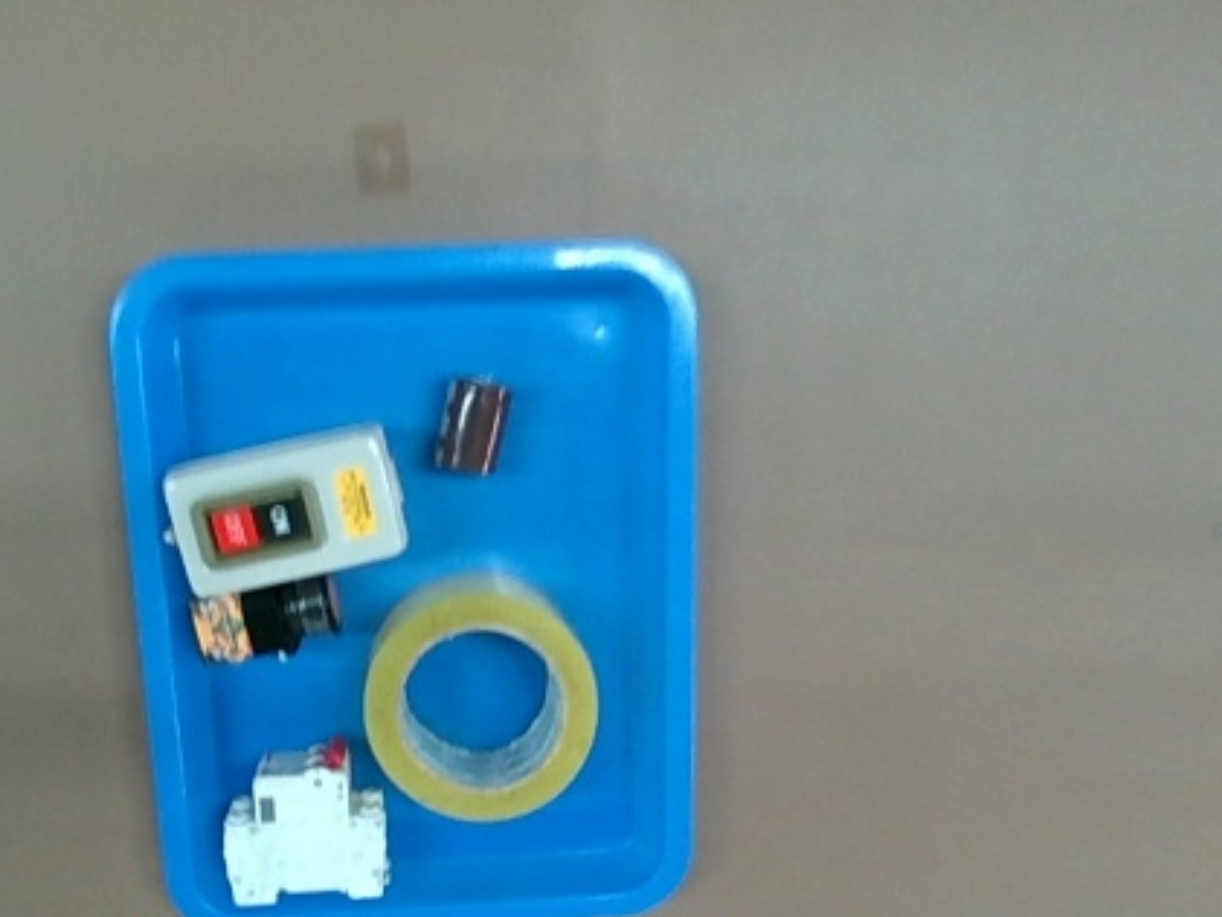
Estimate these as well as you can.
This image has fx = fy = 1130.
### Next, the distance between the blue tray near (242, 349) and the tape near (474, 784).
234 mm

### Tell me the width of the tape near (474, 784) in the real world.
107 mm

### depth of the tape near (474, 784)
543 mm

